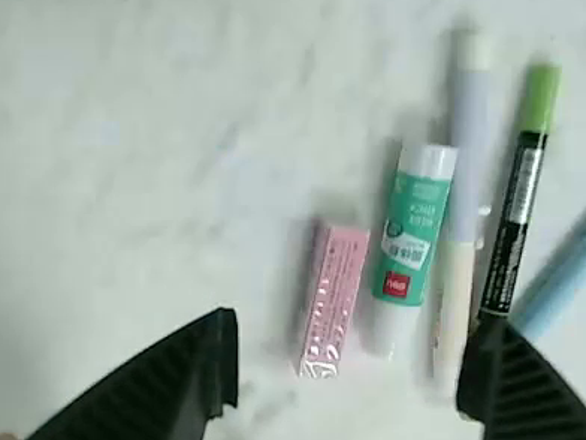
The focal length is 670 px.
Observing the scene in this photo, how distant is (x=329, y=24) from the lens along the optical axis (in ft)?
0.816

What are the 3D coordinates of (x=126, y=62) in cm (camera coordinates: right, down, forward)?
(-5.9, -5.5, 23.8)

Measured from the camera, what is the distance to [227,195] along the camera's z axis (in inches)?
9.81

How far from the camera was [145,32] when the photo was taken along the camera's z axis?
237 mm

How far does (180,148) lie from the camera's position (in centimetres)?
24.4

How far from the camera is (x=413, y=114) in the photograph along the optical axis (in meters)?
0.257

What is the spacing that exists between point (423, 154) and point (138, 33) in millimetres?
111

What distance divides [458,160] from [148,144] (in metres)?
0.116

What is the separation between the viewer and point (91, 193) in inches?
9.48

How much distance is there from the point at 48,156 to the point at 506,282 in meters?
0.179

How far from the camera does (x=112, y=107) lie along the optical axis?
238 millimetres

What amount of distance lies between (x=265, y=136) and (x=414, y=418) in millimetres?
129

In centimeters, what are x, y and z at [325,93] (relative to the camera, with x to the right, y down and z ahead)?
(1.2, -4.7, 25.1)

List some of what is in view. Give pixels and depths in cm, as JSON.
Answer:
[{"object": "pale pen", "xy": [465, 166], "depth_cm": 26.0}, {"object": "green marker", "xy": [520, 189], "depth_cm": 26.2}, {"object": "pink eraser", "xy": [331, 298], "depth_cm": 25.4}]

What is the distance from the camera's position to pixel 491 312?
0.271 metres
